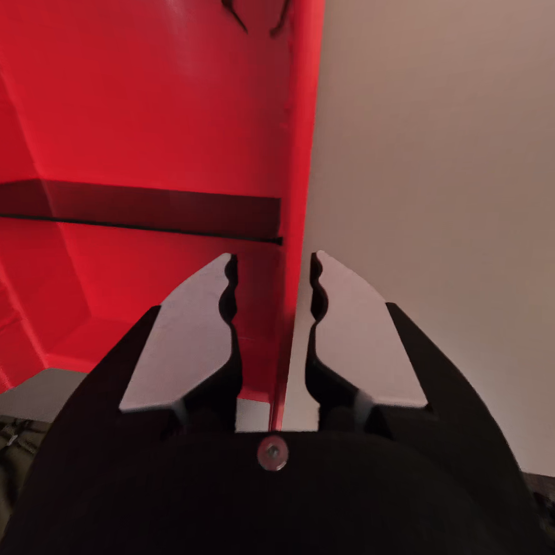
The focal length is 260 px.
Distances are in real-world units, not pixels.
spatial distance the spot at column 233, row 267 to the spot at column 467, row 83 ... 158 mm.
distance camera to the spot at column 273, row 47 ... 137 mm.
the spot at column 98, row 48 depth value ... 147 mm.
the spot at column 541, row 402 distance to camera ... 237 mm.
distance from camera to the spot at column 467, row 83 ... 137 mm.
